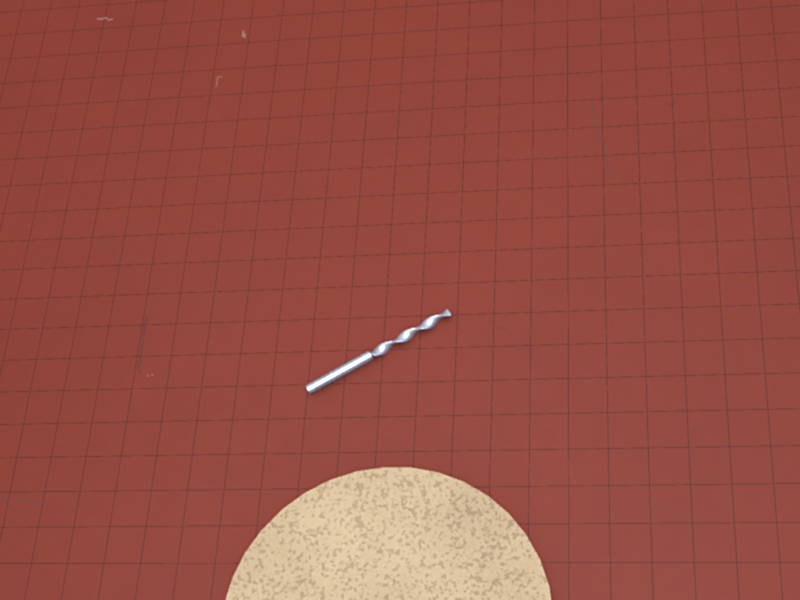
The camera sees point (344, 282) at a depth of 47.0 cm.
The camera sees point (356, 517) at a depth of 42.4 cm.
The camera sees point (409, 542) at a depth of 41.8 cm.
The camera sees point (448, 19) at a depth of 51.8 cm.
